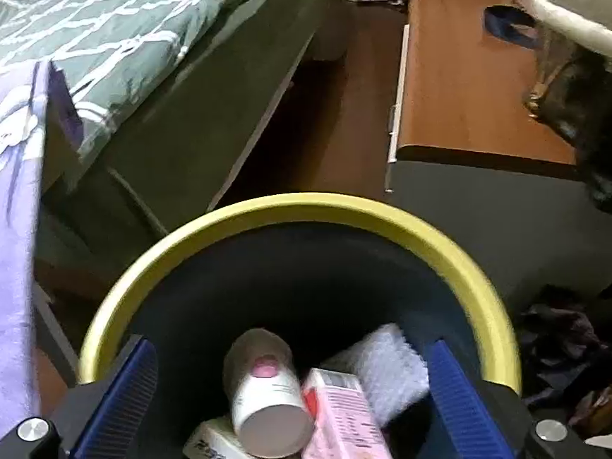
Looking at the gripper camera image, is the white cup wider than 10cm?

no

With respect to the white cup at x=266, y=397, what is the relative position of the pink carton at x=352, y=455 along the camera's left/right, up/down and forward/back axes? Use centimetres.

right by 5.6; down by 2.7; back by 3.7

